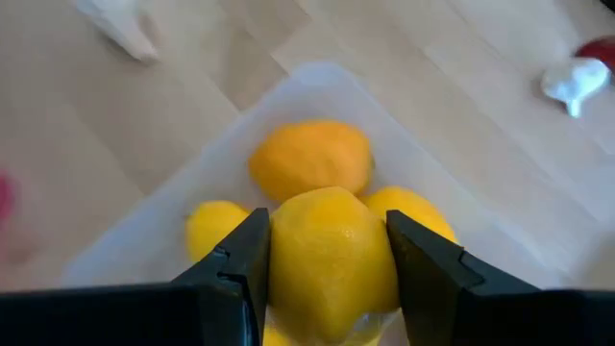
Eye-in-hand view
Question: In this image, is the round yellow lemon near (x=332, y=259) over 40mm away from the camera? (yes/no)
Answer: yes

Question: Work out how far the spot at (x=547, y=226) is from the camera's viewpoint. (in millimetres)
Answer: 224mm

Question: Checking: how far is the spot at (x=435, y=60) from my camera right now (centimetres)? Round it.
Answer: 25cm

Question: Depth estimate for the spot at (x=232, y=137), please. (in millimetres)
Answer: 234mm

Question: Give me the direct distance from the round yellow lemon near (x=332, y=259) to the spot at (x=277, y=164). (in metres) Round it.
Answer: 0.10m

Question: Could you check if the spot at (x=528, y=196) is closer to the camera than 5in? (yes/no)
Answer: no

